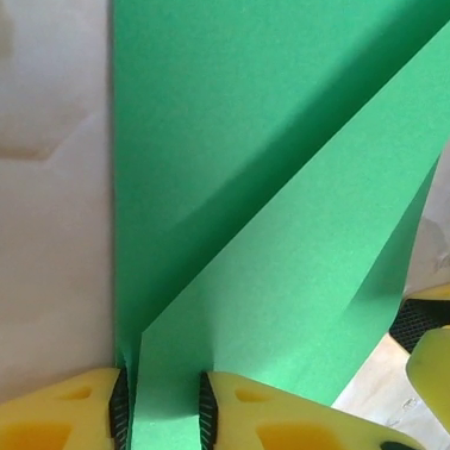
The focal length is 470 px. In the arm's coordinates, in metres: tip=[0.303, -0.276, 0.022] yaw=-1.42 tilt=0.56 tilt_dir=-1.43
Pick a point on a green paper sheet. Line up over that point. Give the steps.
Green paper sheet: at (289, 107)
Where the gripper would land: (165, 392)
Error right in the picture ~ 0.026 m
Error up in the picture ~ 0.054 m
Picture right, in the arm's axes = (cos(yaw), sin(yaw)) = (cos(-1.42), sin(-1.42)) = (0.150, -0.989)
Picture up, in the arm's axes = (-sin(yaw), cos(yaw)) = (0.989, 0.150)
Move = error right * picture right + error up * picture up = 0.026 * (0.150, -0.989) + 0.054 * (0.989, 0.150) = (0.057, -0.018) m
Target = tip + move = (0.303, -0.276) + (0.057, -0.018) = (0.360, -0.294) m
Distance to move = sqrt(0.057**2 + (-0.018)**2) = 0.060 m
Already lined up (within 0.02 m)? 0.060 >= 0.02, so no
